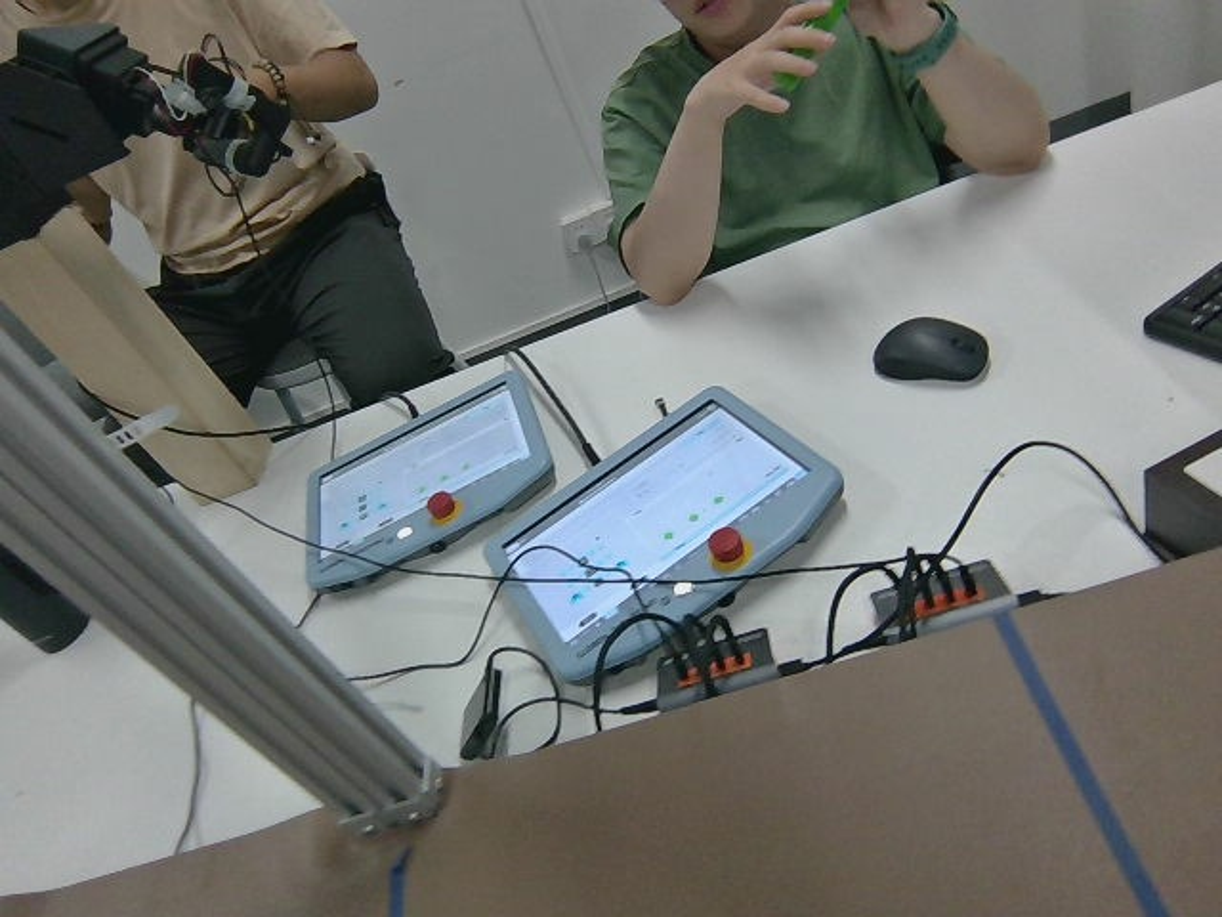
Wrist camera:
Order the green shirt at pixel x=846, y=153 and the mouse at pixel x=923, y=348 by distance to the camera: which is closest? mouse
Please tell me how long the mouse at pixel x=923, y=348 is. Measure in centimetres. 10.0
